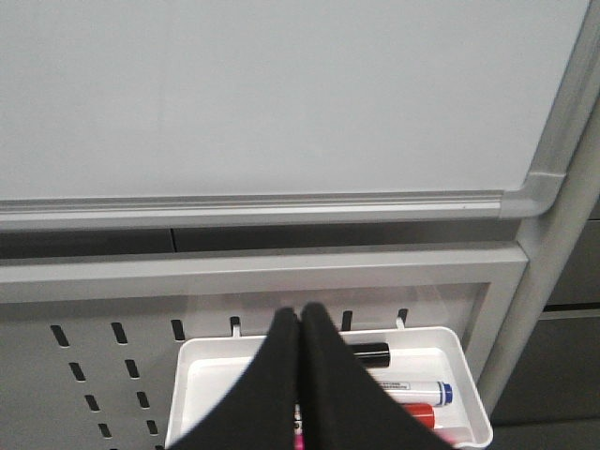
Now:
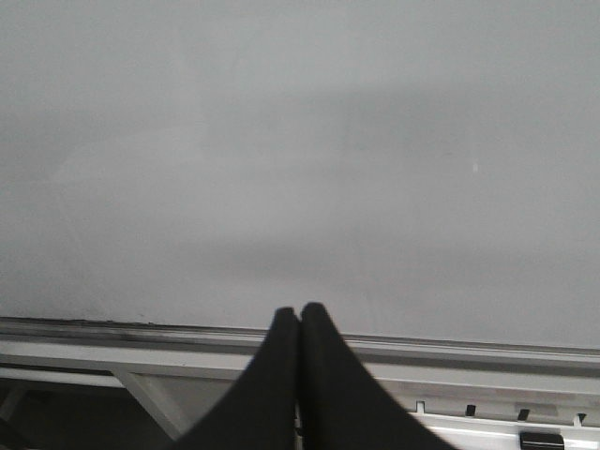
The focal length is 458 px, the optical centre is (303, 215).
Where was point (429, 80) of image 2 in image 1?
out of view
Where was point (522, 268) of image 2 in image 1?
[321, 69]
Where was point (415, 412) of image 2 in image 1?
[232, 339]
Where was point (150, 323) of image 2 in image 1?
out of view
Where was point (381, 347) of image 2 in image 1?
[173, 215]
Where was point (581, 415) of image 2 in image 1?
[403, 315]
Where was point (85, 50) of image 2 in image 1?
out of view
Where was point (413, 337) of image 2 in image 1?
[213, 197]
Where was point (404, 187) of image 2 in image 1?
out of view
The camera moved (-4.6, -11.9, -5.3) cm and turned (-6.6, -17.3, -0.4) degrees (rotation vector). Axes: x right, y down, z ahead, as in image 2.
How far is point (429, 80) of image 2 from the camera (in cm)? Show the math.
Match in image 1: out of view, so can't triangulate
Estimated depth: about 18.3 cm
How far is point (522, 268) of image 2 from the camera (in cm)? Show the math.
Match in image 1: (321, 69)
Lens distortion: small
With the camera's turn undone = (321, 69) rotated by (6.6, 17.3, 0.4) degrees = (472, -3)
Shift in y = -3 - 268 = -271 px
Pixels from centre = -3 - 215 = -218 px
Depth = (focal length * move down - pixels from centre * move ahead) / shift = (458 * (-11.9) - (-218) * (-5.3)) / (-271) = (-5450.2 - 1155.4) / (-271) = -6605.6 / (-271) = 24.4 cm
